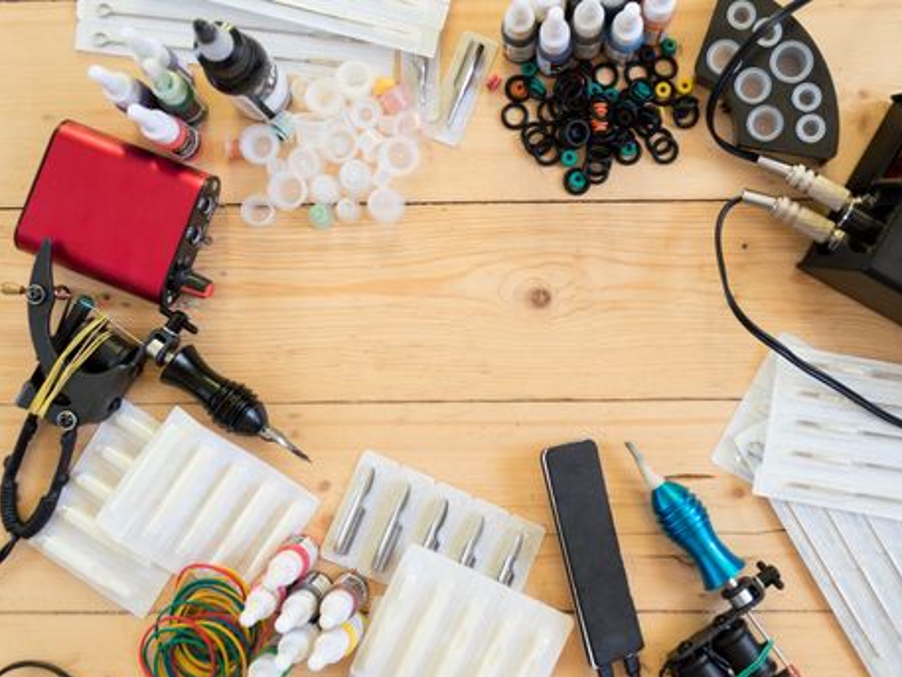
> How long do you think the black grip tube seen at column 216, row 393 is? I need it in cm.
About 6.3 cm.
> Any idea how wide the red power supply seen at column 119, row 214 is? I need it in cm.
About 7.6 cm.
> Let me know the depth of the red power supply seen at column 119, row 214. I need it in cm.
About 56.6 cm.
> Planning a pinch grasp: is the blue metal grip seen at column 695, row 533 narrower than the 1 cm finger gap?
No.
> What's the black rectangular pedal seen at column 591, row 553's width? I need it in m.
About 0.030 m.
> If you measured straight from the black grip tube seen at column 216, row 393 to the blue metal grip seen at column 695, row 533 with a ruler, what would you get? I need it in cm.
About 27.0 cm.
